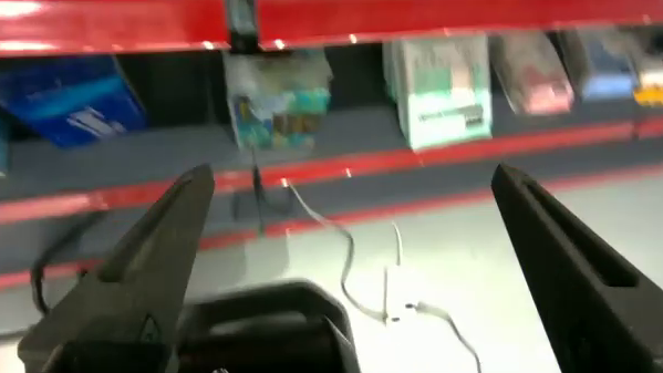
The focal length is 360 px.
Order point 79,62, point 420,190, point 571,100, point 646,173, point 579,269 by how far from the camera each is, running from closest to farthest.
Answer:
point 579,269
point 79,62
point 571,100
point 420,190
point 646,173

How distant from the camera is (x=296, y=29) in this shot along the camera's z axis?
28.3cm

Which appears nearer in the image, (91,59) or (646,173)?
(91,59)

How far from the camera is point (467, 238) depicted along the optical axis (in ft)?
3.92

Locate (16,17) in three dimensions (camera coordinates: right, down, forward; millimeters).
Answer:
(-199, -107, 225)

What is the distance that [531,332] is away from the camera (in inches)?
46.00

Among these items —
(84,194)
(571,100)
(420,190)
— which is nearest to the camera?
(84,194)

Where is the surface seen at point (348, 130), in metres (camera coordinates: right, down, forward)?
(0.029, -0.102, 0.664)

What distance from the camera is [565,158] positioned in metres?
1.18

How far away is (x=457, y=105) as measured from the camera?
66.9 centimetres

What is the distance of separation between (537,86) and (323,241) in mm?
695

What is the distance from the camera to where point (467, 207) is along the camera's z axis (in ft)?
3.99

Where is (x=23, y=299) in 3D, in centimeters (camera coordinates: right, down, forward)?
(-82.3, 30.2, 94.8)

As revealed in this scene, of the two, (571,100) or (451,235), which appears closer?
(571,100)

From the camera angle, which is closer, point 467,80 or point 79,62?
point 79,62

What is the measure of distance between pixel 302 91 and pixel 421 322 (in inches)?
35.16

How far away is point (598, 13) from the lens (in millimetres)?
339

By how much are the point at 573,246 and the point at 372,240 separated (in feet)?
3.47

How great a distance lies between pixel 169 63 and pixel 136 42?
1.327 feet

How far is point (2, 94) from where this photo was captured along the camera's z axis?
42.0cm

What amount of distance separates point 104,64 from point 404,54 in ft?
1.44

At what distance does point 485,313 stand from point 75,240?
119.4cm

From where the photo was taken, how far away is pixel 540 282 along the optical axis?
0.320 feet
